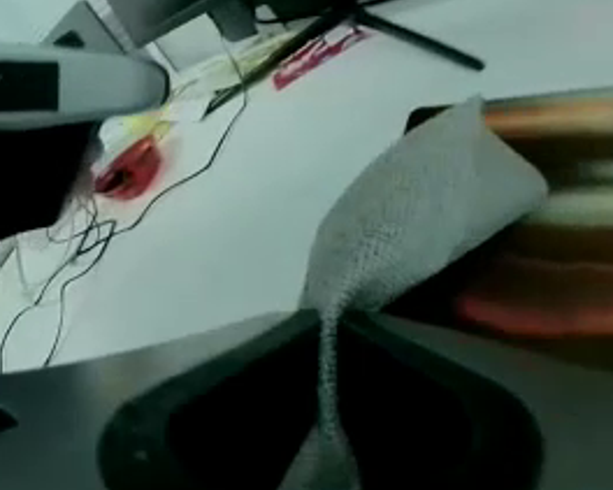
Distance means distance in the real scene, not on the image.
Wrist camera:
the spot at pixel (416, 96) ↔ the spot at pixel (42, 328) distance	0.393 m
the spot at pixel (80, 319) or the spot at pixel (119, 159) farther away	the spot at pixel (119, 159)
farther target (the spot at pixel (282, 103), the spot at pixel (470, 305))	the spot at pixel (282, 103)
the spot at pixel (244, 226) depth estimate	0.245 m
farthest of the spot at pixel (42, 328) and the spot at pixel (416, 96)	the spot at pixel (42, 328)
